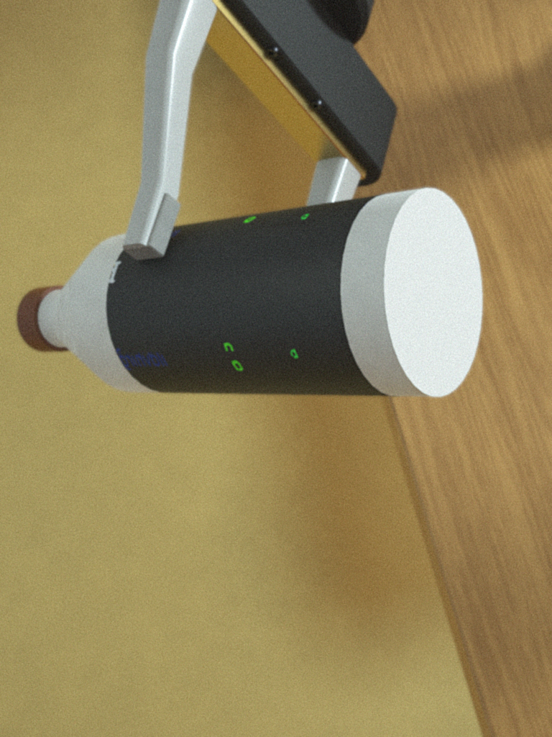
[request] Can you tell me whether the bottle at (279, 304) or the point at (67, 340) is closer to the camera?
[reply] bottle at (279, 304)
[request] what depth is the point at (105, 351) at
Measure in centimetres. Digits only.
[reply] 33.0
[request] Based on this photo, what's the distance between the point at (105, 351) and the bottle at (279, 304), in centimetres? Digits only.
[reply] 8.9
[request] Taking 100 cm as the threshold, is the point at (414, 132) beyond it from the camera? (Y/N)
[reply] N
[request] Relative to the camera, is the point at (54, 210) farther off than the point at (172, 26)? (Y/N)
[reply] Y
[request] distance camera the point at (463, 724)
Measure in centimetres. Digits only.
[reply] 136.5
